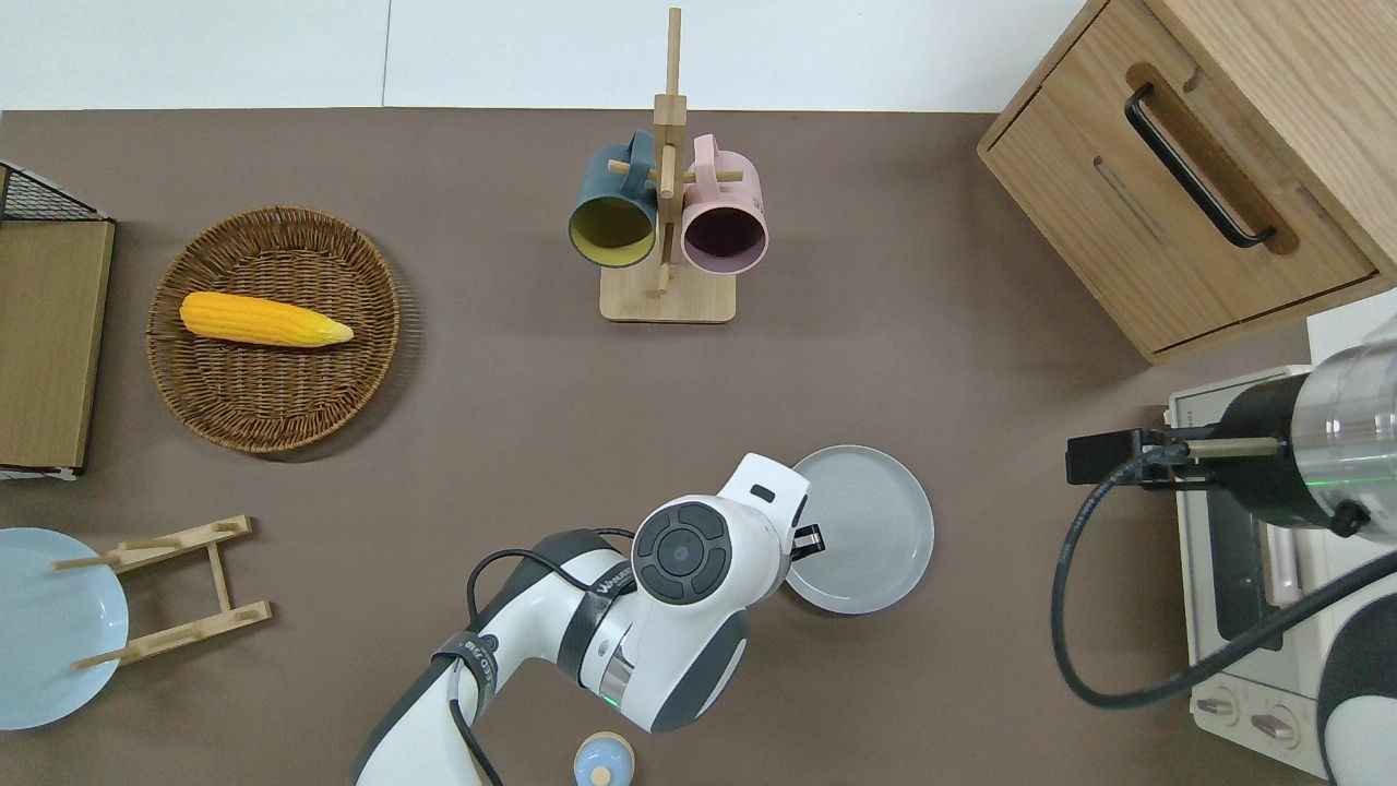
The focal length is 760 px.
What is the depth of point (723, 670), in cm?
54.0
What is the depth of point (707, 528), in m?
0.513
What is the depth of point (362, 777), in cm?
43.0
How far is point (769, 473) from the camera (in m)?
0.658
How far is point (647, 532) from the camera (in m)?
0.521
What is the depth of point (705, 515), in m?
0.519
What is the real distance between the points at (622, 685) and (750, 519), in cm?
14.8
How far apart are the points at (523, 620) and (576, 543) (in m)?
0.073
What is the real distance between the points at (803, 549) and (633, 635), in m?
0.273
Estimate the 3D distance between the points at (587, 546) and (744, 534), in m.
0.136
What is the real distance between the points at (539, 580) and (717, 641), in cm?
14.0
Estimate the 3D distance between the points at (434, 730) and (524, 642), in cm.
10.7
